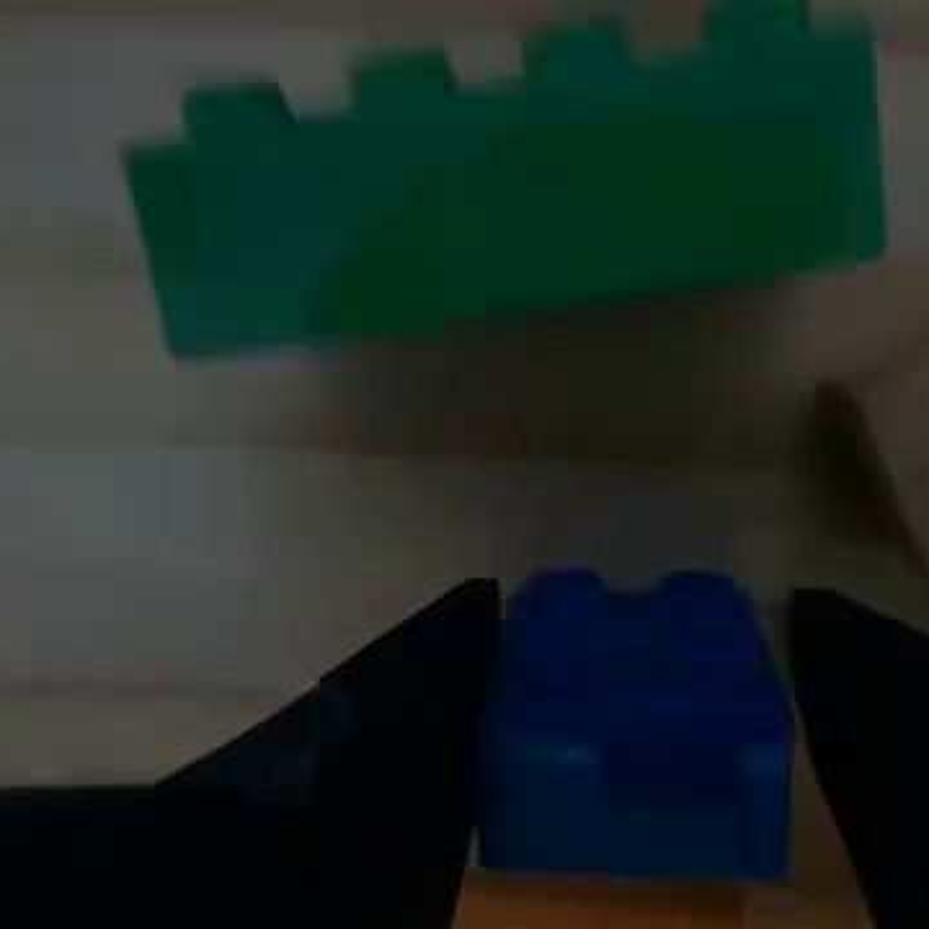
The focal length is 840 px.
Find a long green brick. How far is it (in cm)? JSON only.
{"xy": [512, 199], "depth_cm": 7.1}
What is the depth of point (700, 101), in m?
0.07
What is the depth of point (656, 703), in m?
0.08
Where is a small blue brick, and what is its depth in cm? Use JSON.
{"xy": [630, 710], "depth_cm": 7.9}
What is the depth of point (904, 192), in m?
0.10
